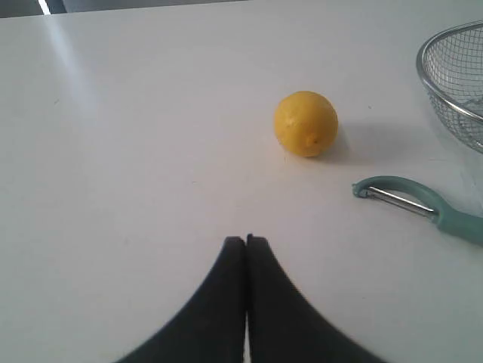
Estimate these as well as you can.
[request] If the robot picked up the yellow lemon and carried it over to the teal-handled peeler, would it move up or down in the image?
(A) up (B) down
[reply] B
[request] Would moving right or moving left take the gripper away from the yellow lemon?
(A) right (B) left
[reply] B
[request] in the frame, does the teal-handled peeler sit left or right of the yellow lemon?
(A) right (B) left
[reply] A
